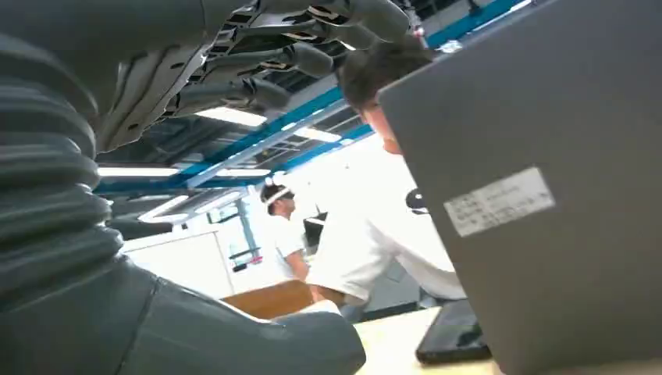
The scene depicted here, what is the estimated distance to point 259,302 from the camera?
9.78 inches

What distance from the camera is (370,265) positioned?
727mm

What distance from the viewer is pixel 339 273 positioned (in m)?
0.721

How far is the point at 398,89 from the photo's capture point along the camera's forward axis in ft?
0.786

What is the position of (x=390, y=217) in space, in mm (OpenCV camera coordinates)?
(108, 50, 711)

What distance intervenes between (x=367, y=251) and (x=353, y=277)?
0.064m

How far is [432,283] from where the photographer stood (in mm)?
716

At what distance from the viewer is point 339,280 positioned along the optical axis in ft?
2.361

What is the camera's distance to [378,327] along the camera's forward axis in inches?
20.30

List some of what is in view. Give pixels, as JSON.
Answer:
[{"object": "dark phone", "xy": [456, 344]}]

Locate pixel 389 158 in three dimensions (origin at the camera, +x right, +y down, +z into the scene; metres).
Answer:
(0.114, -0.078, 0.762)

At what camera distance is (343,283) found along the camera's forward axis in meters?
0.719
